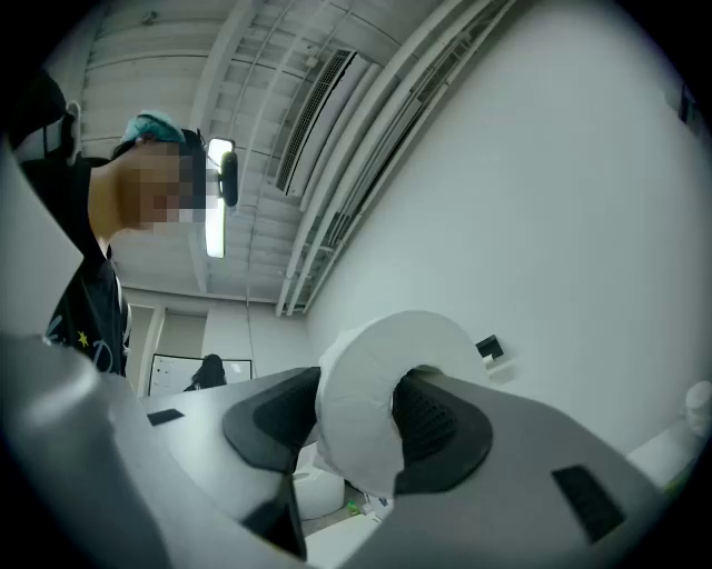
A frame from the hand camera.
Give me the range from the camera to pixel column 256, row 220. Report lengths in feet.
6.3 ft
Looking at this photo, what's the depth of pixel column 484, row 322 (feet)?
2.2 ft
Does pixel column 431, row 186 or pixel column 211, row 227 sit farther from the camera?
pixel column 211, row 227
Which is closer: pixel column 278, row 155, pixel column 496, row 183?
pixel column 496, row 183
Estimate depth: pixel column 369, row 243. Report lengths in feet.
5.2 ft
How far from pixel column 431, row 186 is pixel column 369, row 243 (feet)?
2.5 ft
